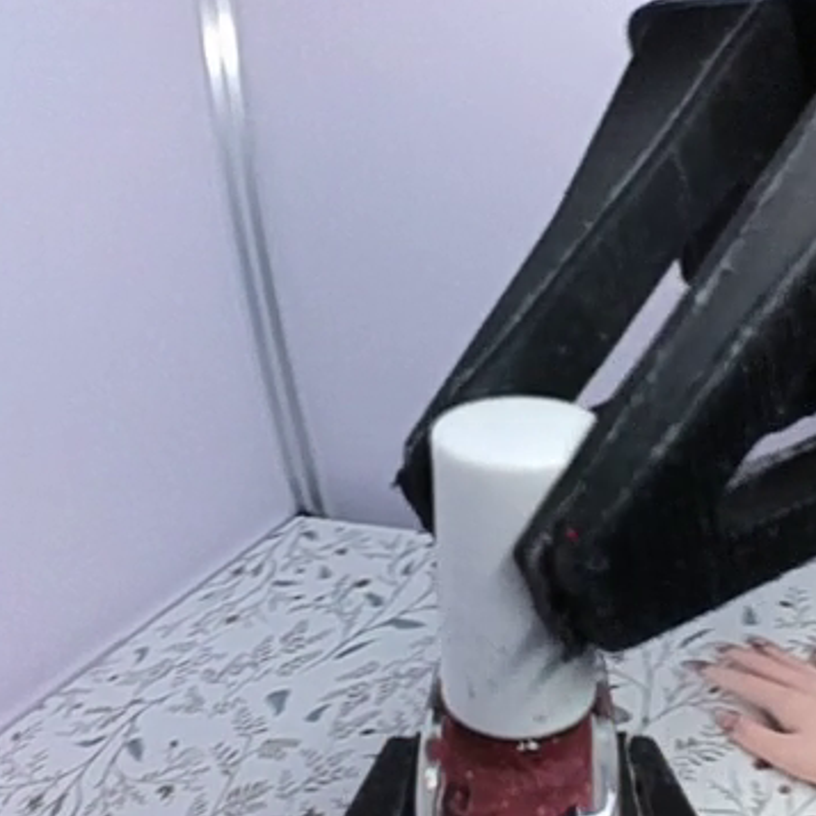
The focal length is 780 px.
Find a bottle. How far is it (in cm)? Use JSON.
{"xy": [520, 753], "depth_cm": 7.1}
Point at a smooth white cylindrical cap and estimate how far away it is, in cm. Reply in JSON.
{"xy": [501, 449], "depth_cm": 6.6}
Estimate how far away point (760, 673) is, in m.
0.478
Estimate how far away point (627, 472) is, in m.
0.060
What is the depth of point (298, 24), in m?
0.728
